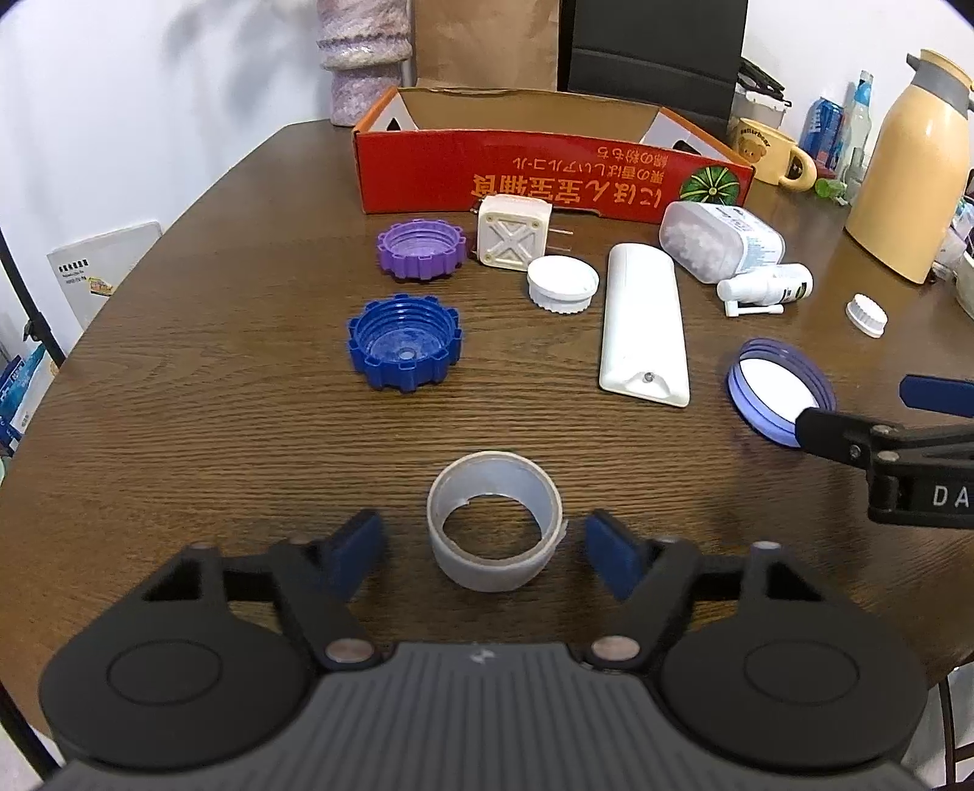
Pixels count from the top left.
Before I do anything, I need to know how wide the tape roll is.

44 mm

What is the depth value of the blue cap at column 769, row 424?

194 mm

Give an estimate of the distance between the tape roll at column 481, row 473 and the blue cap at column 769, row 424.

147 mm

